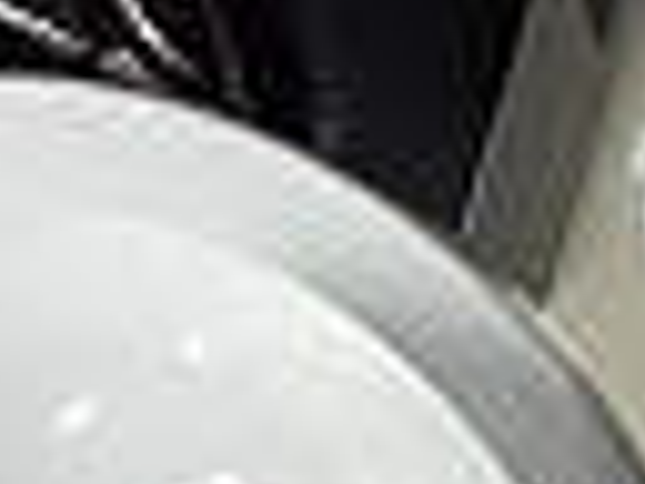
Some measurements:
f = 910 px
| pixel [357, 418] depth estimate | 14 centimetres |
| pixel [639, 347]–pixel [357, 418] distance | 65 centimetres |
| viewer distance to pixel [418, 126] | 44 centimetres |
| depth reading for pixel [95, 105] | 13 centimetres |
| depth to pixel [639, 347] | 74 centimetres |
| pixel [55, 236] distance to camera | 15 centimetres |
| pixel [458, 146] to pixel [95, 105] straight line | 32 centimetres |
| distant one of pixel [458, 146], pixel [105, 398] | Pixel [458, 146] |
